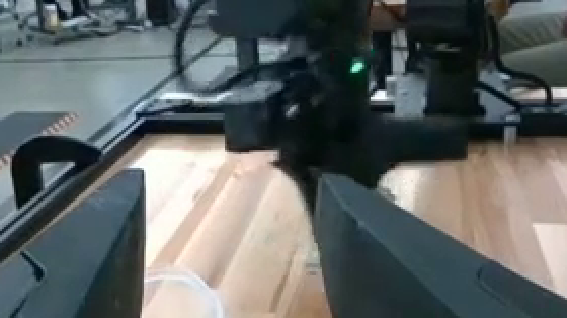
The extra depth of the spot at column 122, row 5 over the spot at column 446, row 250 is 519.4 centimeters.
Relative to the camera, the spot at column 82, row 175 sits at a depth of 68.0 centimeters.
The z-distance from the camera to the spot at column 209, row 229 is 58.5 centimeters.
From the spot at column 209, row 229 to the spot at column 67, row 19 it is 509.9 centimeters.
Relative to the camera, the spot at column 422, row 75 sits at a depth of 81.9 centimeters.
The depth gap between the spot at column 412, row 112 and the farther spot at column 67, row 19 is 444.7 centimeters.
